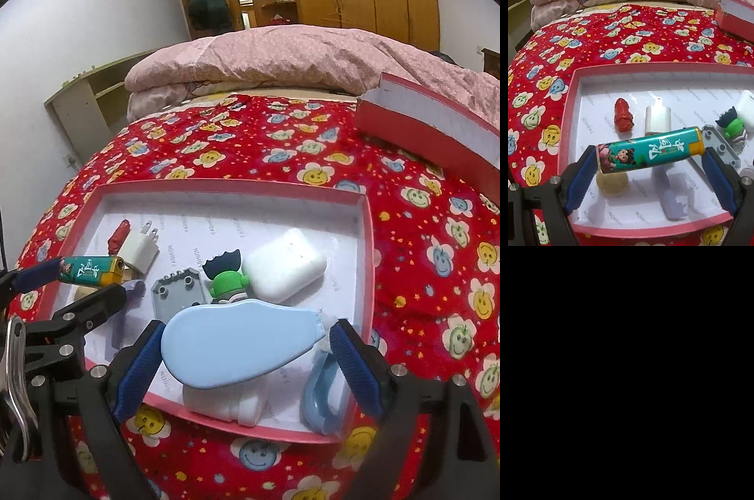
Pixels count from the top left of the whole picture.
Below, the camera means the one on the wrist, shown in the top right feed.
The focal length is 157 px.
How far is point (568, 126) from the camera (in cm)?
14.4
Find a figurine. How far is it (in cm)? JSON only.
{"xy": [623, 114], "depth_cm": 16.0}
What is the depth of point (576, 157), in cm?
14.8
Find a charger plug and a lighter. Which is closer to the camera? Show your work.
Charger plug: at (658, 117), depth: about 15.1 cm
Lighter: at (651, 152), depth: about 10.6 cm
Comparison: 10.6 < 15.1
Closer to the camera: lighter
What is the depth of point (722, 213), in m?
0.114
